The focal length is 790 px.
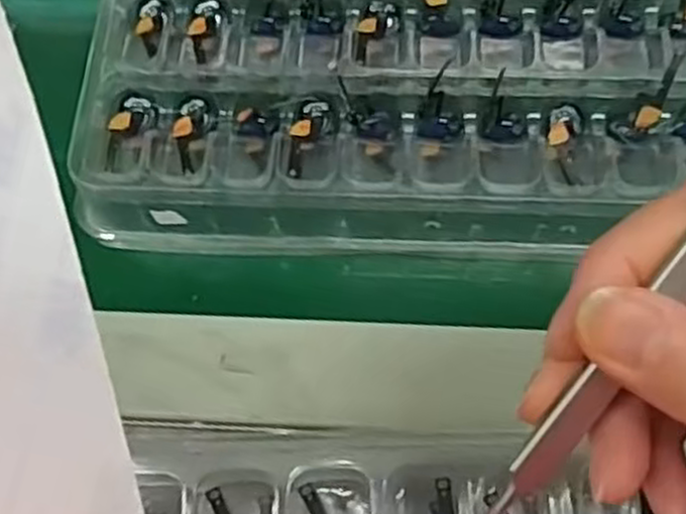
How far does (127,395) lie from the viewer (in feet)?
0.97

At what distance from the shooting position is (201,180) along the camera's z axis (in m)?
0.30

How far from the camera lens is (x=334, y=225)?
0.992ft

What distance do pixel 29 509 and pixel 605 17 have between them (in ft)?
0.92

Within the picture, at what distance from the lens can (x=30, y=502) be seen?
0.14m

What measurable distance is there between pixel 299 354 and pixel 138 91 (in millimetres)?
124

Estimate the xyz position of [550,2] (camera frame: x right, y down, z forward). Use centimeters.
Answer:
(8.4, -10.4, 31.8)

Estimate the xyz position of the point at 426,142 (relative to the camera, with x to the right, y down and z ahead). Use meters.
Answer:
(0.033, -0.046, 0.314)

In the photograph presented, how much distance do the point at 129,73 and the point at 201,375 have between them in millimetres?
124

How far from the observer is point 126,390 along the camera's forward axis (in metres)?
0.30

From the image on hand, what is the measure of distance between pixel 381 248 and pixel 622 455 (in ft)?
0.50

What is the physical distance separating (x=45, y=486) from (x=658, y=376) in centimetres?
11.4

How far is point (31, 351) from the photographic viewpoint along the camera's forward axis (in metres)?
0.13

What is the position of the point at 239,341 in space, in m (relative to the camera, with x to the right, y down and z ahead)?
(-0.039, 0.031, 0.298)

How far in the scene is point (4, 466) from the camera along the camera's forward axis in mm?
133

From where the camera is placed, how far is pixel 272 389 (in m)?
0.29

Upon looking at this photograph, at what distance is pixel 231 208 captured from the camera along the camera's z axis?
303 millimetres
